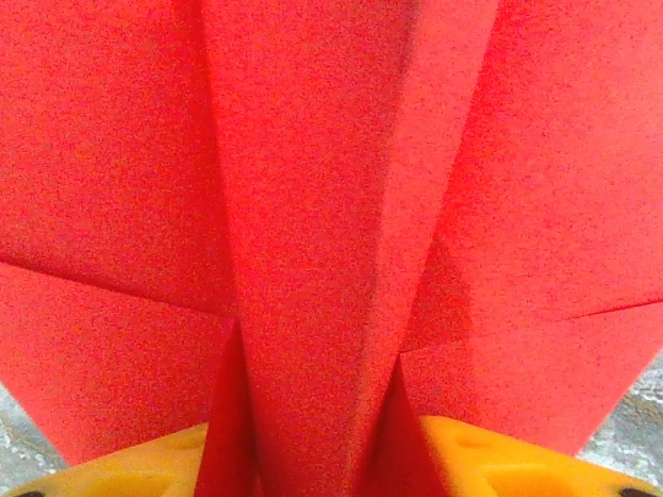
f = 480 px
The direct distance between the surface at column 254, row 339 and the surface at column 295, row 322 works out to 1 cm.
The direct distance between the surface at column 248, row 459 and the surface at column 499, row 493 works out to 4 cm.
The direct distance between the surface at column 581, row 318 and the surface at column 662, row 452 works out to 4 cm.
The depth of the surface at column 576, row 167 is 8 cm.
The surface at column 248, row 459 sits 8 cm from the camera.
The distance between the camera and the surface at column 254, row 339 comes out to 8 cm.
